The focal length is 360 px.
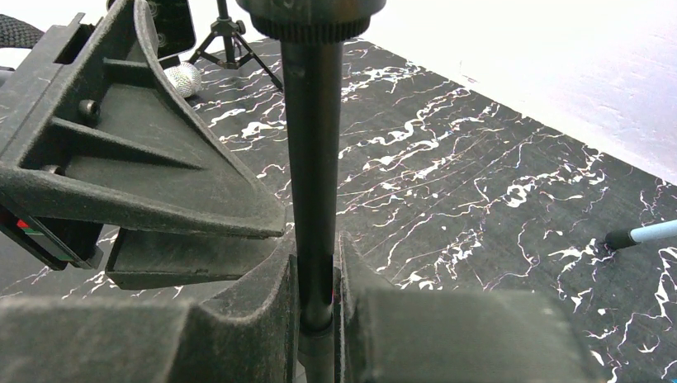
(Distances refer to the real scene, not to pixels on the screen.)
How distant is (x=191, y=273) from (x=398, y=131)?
400 millimetres

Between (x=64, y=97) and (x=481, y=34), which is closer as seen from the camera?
(x=64, y=97)

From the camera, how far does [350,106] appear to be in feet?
1.793

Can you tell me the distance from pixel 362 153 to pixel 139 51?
333 mm

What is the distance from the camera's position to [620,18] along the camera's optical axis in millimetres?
440

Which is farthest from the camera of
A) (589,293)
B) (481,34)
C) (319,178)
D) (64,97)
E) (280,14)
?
(481,34)

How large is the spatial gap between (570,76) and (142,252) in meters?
0.575

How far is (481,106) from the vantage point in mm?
566

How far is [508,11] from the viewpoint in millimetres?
533

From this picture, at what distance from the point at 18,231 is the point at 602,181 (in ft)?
1.796

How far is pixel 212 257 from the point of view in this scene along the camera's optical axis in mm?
155

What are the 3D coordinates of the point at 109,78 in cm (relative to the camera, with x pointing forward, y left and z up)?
(13.7, 8.8, 4.3)

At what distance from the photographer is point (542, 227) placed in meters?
0.386

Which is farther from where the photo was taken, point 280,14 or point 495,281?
point 495,281

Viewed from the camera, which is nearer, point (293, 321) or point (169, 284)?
point (293, 321)

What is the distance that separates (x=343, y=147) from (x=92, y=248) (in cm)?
35.4

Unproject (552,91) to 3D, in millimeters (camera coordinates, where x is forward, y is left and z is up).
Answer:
(530, -318, 149)

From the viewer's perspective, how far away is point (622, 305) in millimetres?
321

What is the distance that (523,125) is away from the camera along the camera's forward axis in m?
0.532

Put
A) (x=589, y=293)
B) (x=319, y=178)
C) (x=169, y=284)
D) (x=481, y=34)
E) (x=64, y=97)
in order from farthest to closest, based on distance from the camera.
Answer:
1. (x=481, y=34)
2. (x=589, y=293)
3. (x=169, y=284)
4. (x=64, y=97)
5. (x=319, y=178)

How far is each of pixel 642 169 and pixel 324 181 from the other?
553 millimetres

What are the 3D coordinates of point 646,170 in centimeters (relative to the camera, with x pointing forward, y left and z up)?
(46.5, -40.3, 2.7)

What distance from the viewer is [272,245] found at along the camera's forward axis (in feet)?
0.526
